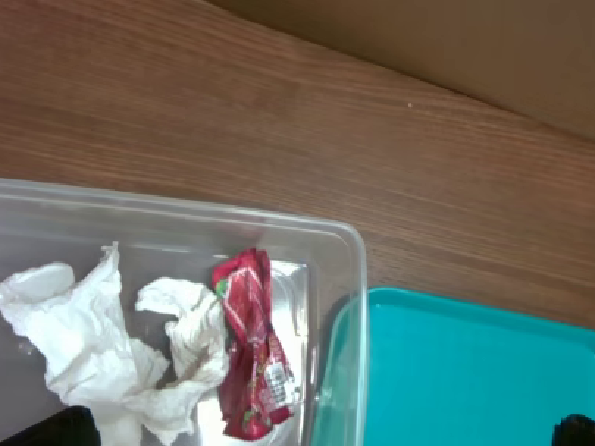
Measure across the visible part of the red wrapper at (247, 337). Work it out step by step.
Actual size ~ 12.9 cm
Opposite edges: (234, 258), (264, 434)
Size in pixels = sqrt((264 - 234)**2 + (434 - 258)**2) = 179 px
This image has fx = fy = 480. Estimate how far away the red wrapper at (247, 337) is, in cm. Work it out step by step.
Depth = focal length * actual size / size in pixels = 480 * 12.9 / 179 = 34.6 cm
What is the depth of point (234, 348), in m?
0.351
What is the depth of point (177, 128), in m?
0.400
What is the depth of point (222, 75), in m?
0.418
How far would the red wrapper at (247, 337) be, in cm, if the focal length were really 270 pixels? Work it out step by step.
Depth = focal length * actual size / size in pixels = 270 * 12.9 / 179 = 19.5 cm
